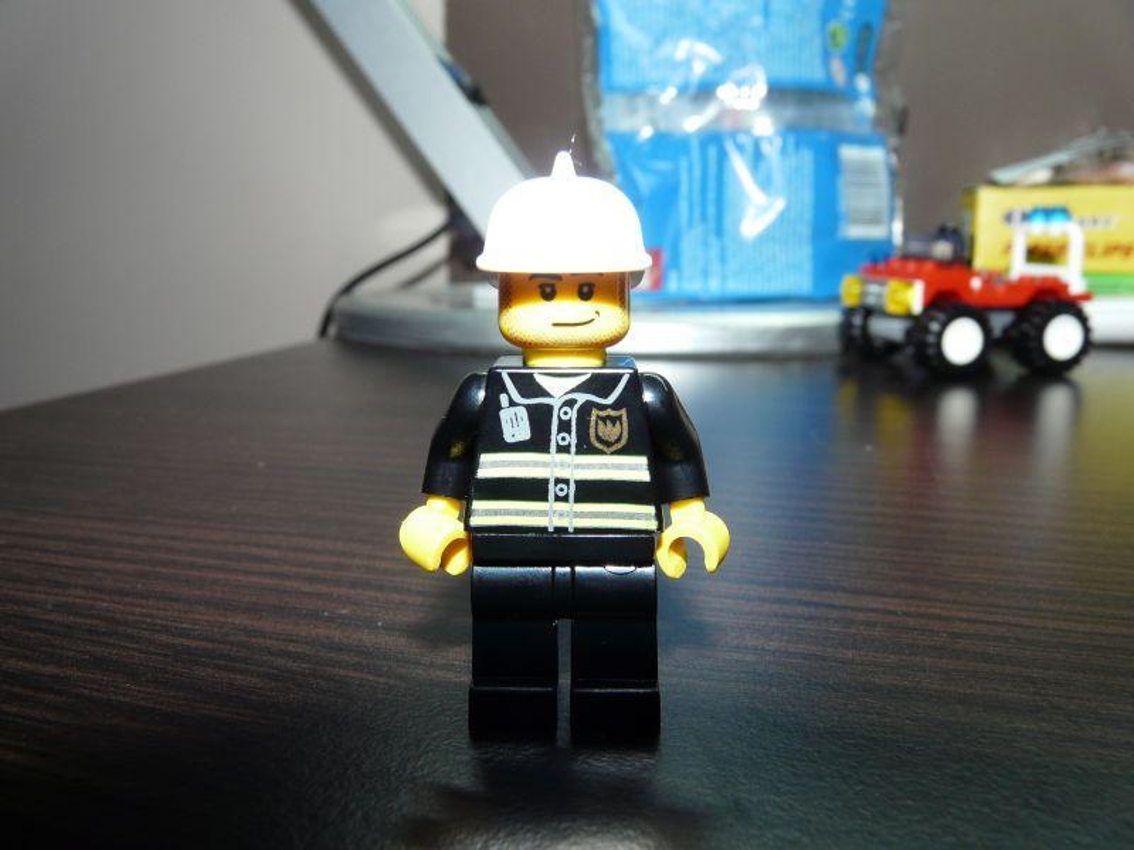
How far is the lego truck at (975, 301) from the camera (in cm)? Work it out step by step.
Edge pixels: (840, 298), (1091, 293)
Physical span ~ 8.0 cm
Apparent span = sqrt((1091 - 840)**2 + (298 - 293)**2) = 251 px
Focal length ~ 920 px
Distance = focal length * physical span / apparent span = 920 * 8.0 / 251 = 29.3 cm
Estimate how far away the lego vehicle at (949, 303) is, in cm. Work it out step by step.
Edge pixels: (840, 301), (1092, 297)
Physical span ~ 8.1 cm
Apparent span = sqrt((1092 - 840)**2 + (301 - 297)**2) = 252 px
Distance = focal length * physical span / apparent span = 920 * 8.1 / 252 = 29.6 cm
